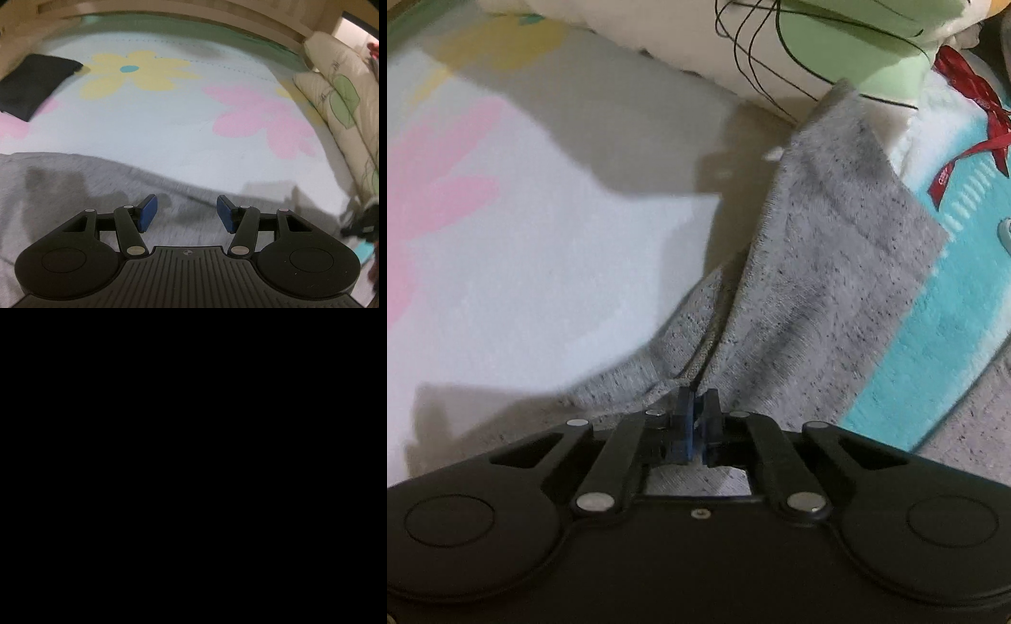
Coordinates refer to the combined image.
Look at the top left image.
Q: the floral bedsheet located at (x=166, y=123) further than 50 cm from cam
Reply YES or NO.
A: NO
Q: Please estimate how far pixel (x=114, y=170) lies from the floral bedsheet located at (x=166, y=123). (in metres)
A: 0.124 m
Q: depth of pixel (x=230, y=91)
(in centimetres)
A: 39.5 cm
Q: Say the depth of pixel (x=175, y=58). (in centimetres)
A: 45.0 cm
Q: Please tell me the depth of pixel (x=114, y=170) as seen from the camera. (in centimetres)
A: 22.2 cm
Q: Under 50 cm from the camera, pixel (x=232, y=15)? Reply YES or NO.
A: NO
